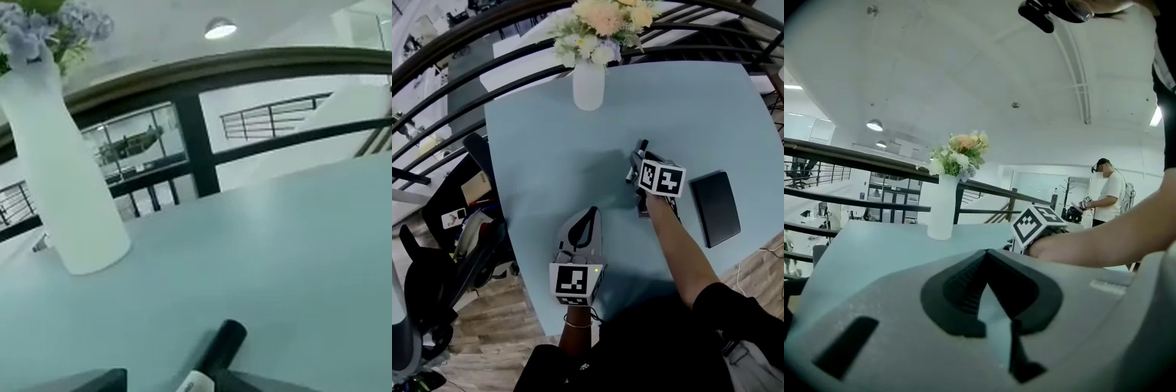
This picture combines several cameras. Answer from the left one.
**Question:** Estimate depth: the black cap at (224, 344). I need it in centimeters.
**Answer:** 12.1 centimeters or so.

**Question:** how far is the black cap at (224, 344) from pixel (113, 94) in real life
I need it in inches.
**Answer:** Around 20.5 inches, point to point.

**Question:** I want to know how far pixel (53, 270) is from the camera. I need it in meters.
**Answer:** Approximately 0.296 meters.

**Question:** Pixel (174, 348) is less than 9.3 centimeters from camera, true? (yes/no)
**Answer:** No

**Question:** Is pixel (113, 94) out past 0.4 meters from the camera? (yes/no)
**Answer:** Yes

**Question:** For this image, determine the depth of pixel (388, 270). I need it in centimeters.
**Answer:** I'd estimate 16.1 centimeters.

